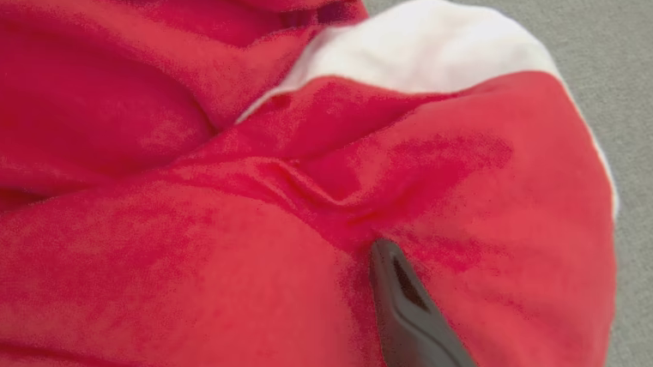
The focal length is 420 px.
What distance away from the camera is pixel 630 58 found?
8.18 inches

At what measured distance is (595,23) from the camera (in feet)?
0.698

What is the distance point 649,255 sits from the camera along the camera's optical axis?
0.164m

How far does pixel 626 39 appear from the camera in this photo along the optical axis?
0.702ft

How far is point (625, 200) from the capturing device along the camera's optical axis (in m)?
0.171

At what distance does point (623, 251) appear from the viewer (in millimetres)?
161

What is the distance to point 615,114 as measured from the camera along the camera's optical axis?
18.9 centimetres

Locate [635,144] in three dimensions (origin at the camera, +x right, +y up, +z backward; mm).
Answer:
(131, 17, -185)

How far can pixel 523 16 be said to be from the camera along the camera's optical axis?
0.202 meters

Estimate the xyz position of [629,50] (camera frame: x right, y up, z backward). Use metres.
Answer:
(0.145, 0.064, -0.210)

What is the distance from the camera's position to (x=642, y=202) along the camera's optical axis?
17.3 centimetres
